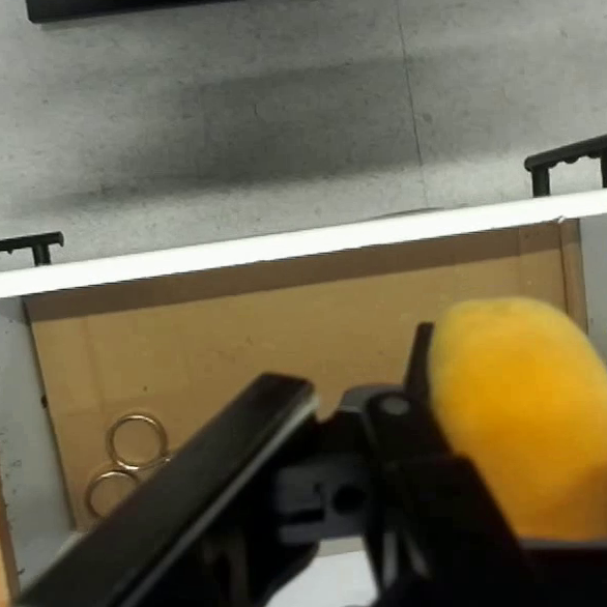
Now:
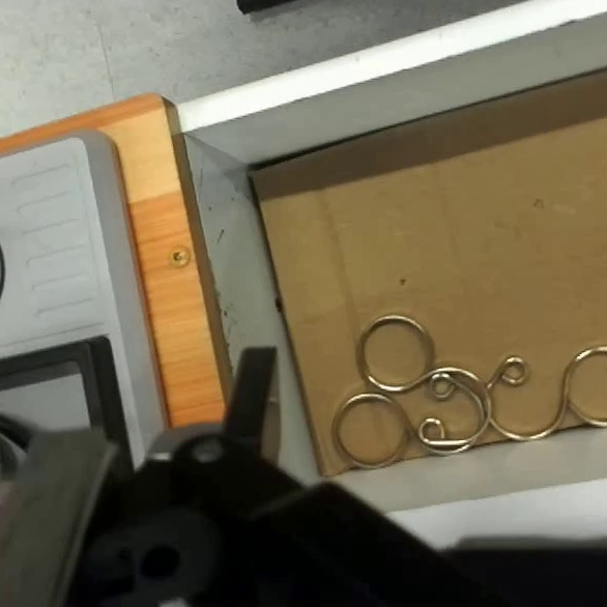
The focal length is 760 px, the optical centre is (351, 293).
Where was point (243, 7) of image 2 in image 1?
[34, 18]
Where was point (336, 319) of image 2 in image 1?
[89, 415]
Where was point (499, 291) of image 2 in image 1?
[217, 400]
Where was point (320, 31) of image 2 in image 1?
[110, 51]
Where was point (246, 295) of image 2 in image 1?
[14, 411]
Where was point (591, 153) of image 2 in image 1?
[289, 308]
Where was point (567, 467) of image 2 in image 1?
hidden
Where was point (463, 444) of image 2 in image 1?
hidden
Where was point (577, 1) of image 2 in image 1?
[265, 250]
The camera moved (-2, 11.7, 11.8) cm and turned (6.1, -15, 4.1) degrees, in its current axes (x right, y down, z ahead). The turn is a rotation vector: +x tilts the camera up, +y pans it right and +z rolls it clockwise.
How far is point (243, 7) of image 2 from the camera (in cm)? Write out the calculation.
Same point in image 1: (34, 18)
Lens distortion: small
Corrected for the turn = (34, 18) rotated by (-6.1, 15, -4.1) degrees = (241, 137)
Disparity in y = 137 - 7 = 130 px
Pixels from centre = 137 - 293 = -156 px
Depth = (focal length * move down - pixels from centre * move ahead) / disparity = (760 * 11.7 - (-156) * 11.8) / 130 = (8892 - (-1840.8)) / 130 = 10732.8 / 130 = 82.6 cm
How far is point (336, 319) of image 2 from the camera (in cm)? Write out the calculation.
Same point in image 1: (89, 415)
Lens distortion: small
Corrected for the turn = (89, 415) rotated by (-6.1, 15, -4.1) degrees = (306, 503)
Disparity in y = 503 - 319 = 184 px
Pixels from centre = 503 - 293 = 210 px
Depth = (focal length * move down - pixels from centre * move ahead) / disparity = (760 * 11.7 - 210 * 11.8) / 184 = (8892 - 2478) / 184 = 6414 / 184 = 34.9 cm
